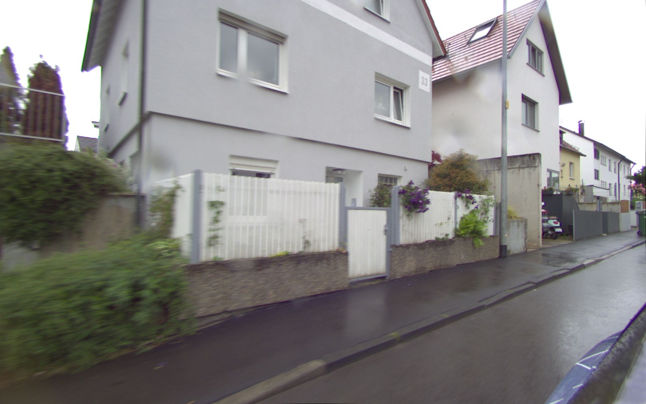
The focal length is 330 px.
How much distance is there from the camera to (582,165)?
28536 mm

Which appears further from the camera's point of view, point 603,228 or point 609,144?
point 609,144

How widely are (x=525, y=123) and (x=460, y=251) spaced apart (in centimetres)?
1031

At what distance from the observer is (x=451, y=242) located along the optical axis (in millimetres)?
6988

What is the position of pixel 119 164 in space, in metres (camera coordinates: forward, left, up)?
(6.36, 3.80, 0.62)

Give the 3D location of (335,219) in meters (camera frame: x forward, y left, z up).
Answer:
(5.10, -0.25, -0.30)

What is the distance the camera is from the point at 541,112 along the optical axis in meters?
15.8

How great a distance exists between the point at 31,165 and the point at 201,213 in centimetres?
262

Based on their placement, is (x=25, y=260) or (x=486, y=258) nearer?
(x=25, y=260)

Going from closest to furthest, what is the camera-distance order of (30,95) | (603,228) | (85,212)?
(85,212), (30,95), (603,228)

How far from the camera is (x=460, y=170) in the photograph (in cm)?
949

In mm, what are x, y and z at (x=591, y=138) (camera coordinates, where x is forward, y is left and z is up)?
(34263, -28040, 5873)

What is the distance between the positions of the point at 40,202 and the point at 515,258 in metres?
9.33

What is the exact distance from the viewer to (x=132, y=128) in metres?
6.78

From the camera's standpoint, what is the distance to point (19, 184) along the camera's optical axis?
14.5ft

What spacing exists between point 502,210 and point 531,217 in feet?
8.63

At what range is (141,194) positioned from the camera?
5.59 meters

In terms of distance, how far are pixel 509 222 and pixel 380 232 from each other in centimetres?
490

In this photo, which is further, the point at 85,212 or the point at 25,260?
the point at 85,212

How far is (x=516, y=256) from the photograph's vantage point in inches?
340

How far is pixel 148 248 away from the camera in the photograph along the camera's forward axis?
4025 millimetres

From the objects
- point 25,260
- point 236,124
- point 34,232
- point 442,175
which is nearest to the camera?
point 25,260

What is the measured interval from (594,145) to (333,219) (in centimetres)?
4064
